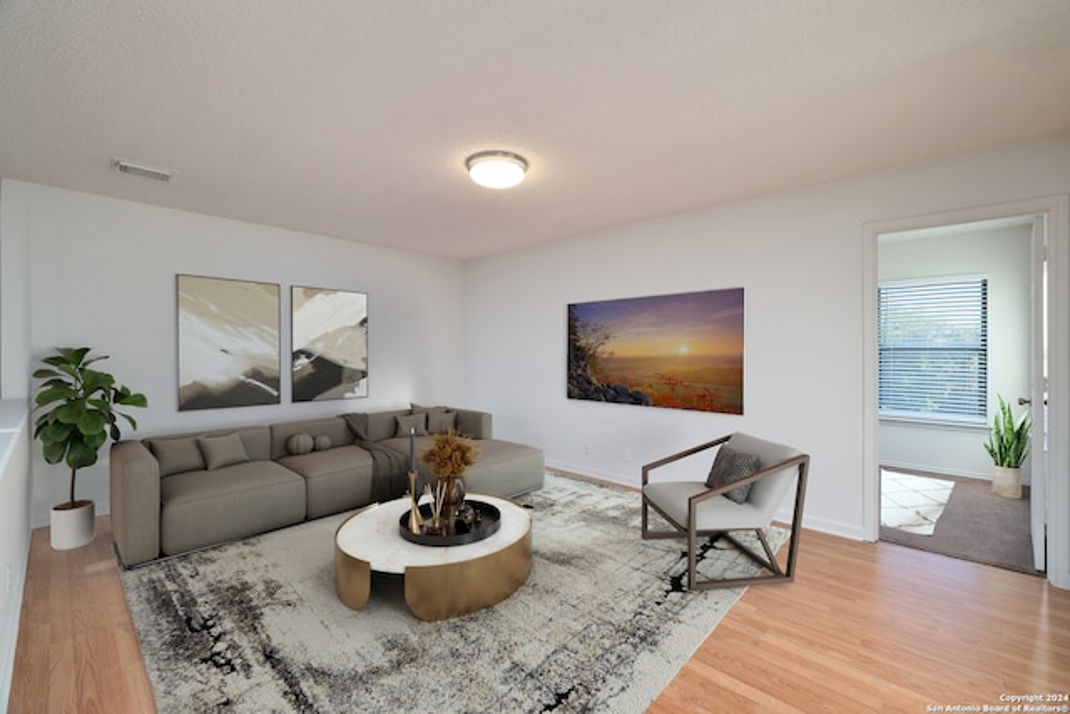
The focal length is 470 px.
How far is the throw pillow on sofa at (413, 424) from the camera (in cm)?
498.0
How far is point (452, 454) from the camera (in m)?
2.689
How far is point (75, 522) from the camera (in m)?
3.119
